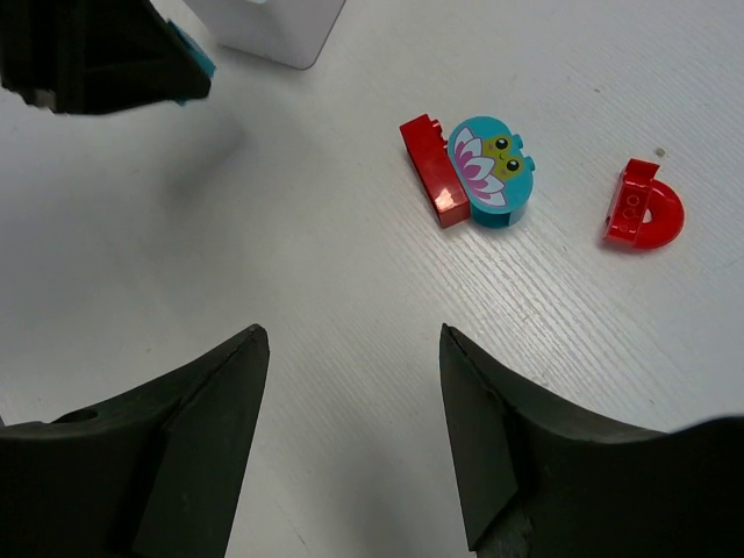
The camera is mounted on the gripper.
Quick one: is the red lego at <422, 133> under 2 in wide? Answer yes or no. Yes
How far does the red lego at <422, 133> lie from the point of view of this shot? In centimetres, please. About 27.8 cm
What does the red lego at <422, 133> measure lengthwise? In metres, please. About 0.069 m
